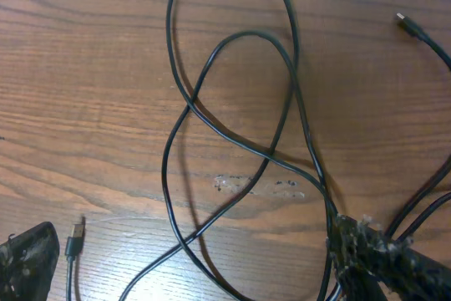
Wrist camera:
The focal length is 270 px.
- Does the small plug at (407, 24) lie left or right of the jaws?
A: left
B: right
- B
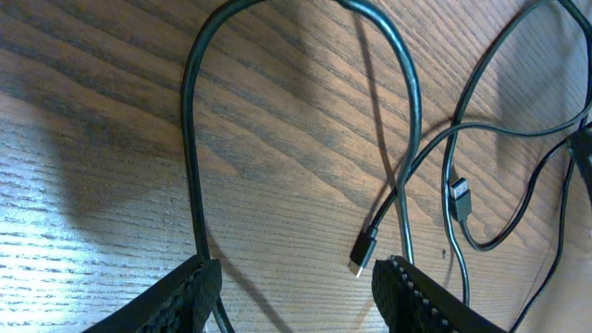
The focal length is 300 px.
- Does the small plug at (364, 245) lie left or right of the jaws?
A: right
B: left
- A
